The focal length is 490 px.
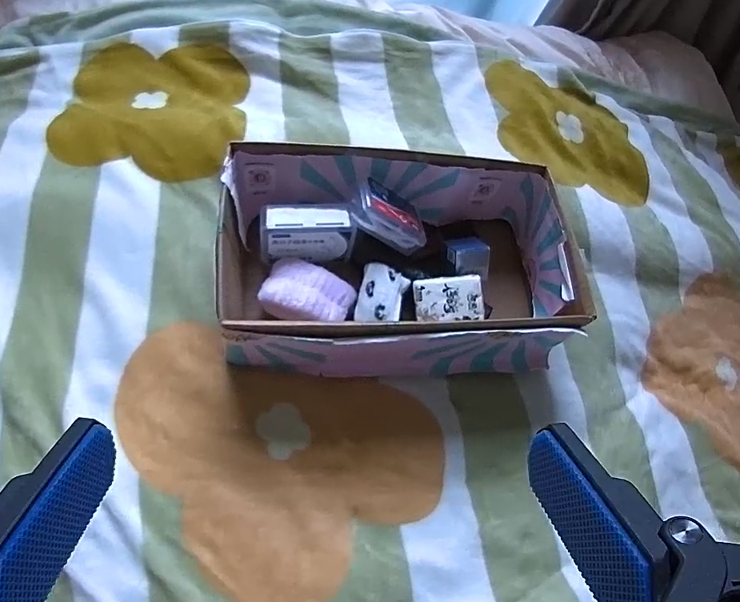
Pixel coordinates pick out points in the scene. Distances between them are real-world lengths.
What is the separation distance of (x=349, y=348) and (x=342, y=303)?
0.058 meters

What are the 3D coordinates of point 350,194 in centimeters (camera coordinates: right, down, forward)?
(-1.8, -10.2, 46.8)

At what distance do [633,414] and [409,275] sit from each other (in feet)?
0.982

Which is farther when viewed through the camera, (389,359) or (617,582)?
(389,359)

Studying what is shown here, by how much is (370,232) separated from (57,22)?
641 mm

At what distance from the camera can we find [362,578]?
351mm

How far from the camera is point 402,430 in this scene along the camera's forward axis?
16.89 inches

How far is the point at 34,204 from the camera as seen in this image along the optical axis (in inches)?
17.14

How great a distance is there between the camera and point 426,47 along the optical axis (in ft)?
2.191

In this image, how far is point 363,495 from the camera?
1.280ft

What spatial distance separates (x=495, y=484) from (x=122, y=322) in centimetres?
37.4

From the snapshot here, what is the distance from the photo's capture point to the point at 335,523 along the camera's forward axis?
37.2 cm

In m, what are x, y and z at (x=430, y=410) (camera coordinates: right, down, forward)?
(0.056, 0.100, 0.444)

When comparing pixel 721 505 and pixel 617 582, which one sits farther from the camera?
pixel 721 505

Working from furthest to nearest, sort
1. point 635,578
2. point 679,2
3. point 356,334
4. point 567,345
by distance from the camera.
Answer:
1. point 679,2
2. point 567,345
3. point 356,334
4. point 635,578

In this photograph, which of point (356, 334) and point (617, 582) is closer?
point (617, 582)

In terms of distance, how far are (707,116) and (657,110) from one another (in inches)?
6.05

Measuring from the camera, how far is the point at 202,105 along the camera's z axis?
0.550 metres

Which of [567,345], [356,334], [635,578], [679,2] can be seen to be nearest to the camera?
[635,578]

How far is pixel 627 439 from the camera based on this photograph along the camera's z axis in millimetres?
470

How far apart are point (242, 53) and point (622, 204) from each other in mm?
567

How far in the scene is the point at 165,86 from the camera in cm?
55.7

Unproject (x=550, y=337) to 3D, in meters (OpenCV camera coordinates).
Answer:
(0.165, 0.032, 0.428)
